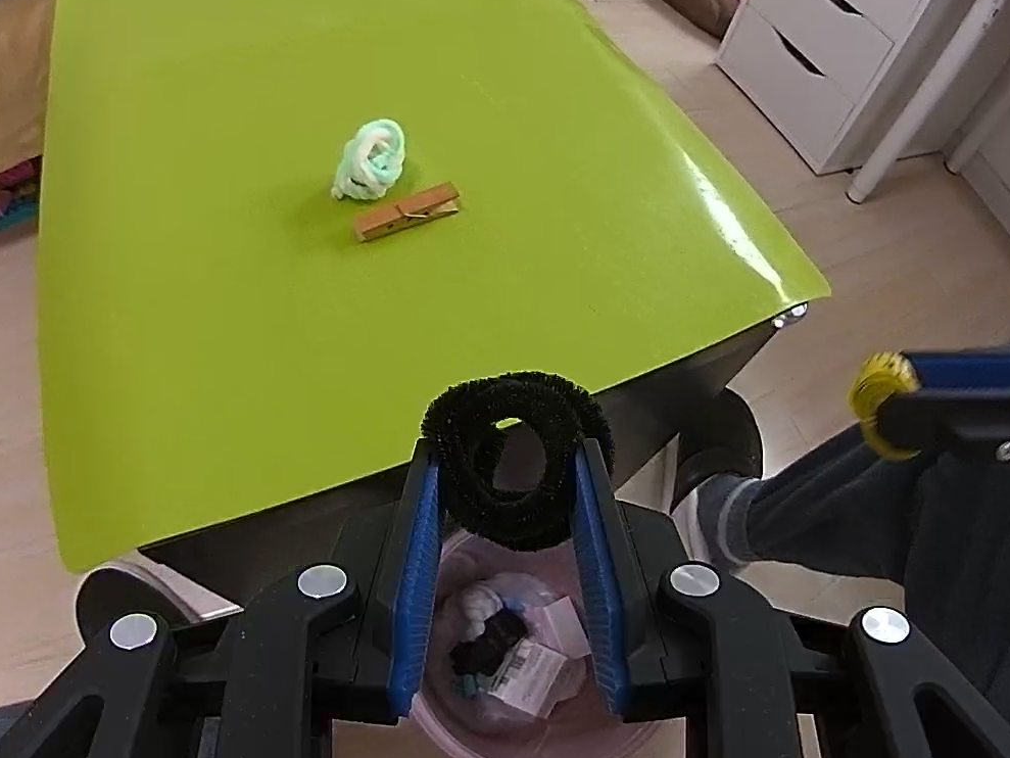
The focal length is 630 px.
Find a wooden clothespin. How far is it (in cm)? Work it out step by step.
Pixel: (405, 217)
Endpoints: (353, 228), (458, 195)
Size in pixels = sqrt((458 - 353)^2 + (228 - 195)^2) = 110 px
Physical size ≈ 6.2 cm
Distance = focal length * physical size / size in pixels = 630 * 6.2 / 110 = 35.5 cm
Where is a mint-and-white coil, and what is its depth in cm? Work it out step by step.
Pixel: (371, 156)
Endpoints: (359, 201), (386, 119)
Size in pixels = sqrt((386 - 359)^2 + (201 - 119)^2) = 86 px
Physical size ≈ 4.9 cm
Distance = focal length * physical size / size in pixels = 630 * 4.9 / 86 = 35.9 cm
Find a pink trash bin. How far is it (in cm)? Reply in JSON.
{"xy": [537, 735], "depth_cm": 47.4}
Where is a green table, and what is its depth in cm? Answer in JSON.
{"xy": [256, 47], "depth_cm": 42.0}
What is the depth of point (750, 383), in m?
0.810
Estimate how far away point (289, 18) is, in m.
0.446
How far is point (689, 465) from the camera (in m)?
0.668
